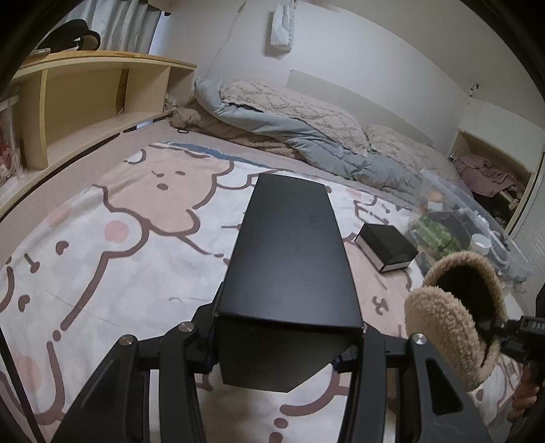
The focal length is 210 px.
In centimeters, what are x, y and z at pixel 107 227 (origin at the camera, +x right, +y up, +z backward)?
(-23.5, 0.9, -23.6)

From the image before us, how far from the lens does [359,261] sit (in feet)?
1.18

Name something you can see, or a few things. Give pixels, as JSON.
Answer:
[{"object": "clear bin", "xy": [477, 218]}]

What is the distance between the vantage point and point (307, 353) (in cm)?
6.5

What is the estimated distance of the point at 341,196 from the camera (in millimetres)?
537

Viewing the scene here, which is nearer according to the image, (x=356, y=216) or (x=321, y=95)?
(x=356, y=216)

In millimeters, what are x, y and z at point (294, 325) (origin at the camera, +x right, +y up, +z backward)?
(7, -26, -55)

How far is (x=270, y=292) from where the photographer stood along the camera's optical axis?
6.3 cm

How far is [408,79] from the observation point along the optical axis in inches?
34.63

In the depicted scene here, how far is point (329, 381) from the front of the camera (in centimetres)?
17.1

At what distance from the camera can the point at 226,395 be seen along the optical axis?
138 mm

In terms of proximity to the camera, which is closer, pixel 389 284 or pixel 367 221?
pixel 389 284

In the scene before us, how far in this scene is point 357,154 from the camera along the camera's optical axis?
798 mm

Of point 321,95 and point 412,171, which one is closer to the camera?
point 412,171

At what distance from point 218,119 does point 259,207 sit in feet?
2.56

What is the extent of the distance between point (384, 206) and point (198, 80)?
805 mm

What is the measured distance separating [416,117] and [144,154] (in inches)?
63.53

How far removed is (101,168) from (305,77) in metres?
1.15
